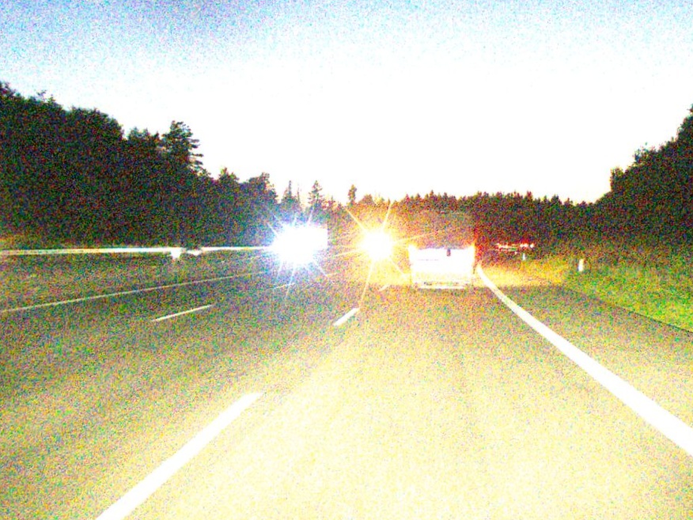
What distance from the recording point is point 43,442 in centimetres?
1011

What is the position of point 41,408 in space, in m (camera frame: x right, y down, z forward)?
(-2.79, 1.29, 12.00)

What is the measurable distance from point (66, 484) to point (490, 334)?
14533 millimetres

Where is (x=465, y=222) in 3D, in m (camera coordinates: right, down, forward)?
(3.55, -1.08, 37.80)

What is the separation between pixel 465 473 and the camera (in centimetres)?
865

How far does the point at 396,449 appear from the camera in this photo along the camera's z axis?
9.77 meters

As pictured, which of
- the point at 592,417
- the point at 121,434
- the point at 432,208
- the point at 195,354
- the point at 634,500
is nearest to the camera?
the point at 634,500

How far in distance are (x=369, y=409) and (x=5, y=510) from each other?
5001 mm

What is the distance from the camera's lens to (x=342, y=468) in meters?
8.84

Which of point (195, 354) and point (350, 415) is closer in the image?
point (350, 415)

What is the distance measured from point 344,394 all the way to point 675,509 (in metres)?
6.12

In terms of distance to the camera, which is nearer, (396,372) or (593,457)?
(593,457)

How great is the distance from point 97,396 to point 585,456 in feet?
17.9

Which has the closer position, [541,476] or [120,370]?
[541,476]

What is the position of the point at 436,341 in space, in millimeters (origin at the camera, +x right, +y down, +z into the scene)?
(1460, 1259, 20646)

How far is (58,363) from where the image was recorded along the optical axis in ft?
53.5

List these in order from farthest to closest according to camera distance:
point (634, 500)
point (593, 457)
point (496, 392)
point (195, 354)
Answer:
point (195, 354) → point (496, 392) → point (593, 457) → point (634, 500)

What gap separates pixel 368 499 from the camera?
778 centimetres

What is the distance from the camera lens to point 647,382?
1462cm

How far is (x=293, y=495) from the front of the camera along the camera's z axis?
795 centimetres

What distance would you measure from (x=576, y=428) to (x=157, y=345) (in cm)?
946

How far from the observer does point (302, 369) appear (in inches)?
627

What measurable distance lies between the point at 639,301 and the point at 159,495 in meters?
26.2
